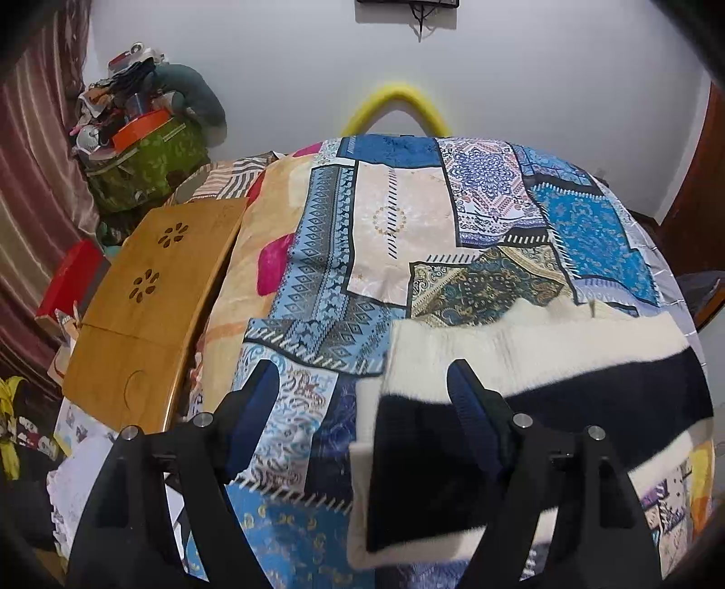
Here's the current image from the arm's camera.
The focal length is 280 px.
Query: What distance separates the cream knit sweater near x=535, y=349 from the camera?
Result: 8 in
Query: Relative to the camera, is the wooden lap table near x=149, y=298 nearer than the green bag near x=144, y=158?
Result: yes
Query: I need the actual distance from the wooden lap table near x=149, y=298 to the patchwork bedspread near x=407, y=226, not the on-screen one.
Result: 18 in
Query: Checking: how far is the patchwork bedspread near x=407, y=226 from my camera right now?
Result: 17 in
Query: the depth at pixel x=408, y=395?
Result: 7 in
Query: Work out how far pixel x=383, y=505 is from the camera's viewpoint.
Result: 5 in
